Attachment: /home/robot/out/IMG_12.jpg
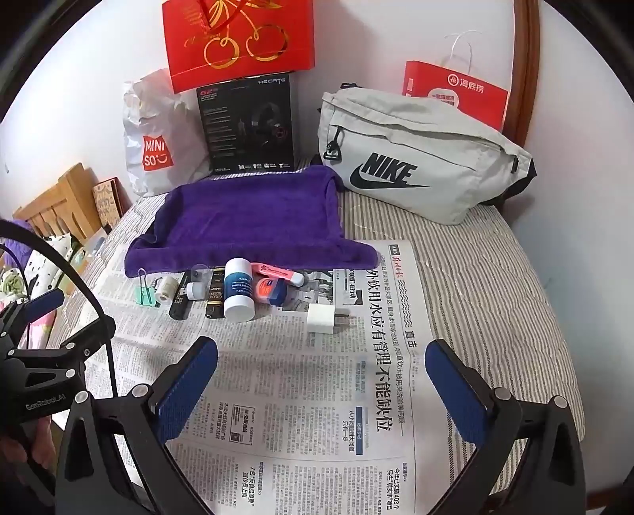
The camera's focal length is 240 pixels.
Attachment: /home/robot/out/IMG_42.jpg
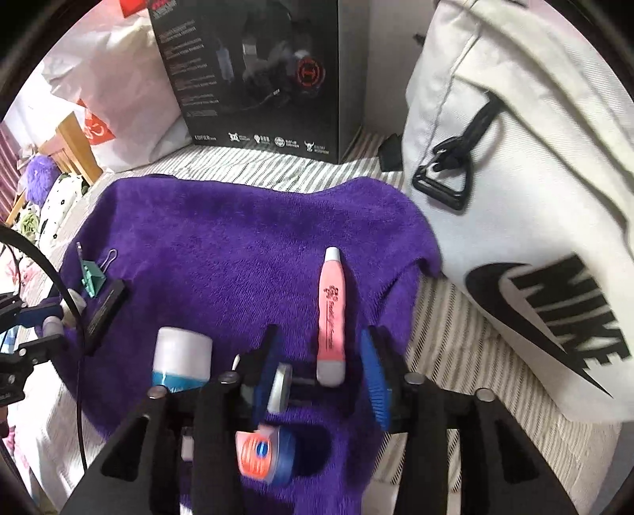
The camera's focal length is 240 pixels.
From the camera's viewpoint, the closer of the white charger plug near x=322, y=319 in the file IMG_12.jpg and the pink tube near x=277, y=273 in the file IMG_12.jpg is the white charger plug.
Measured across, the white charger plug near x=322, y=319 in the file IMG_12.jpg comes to 3 cm.
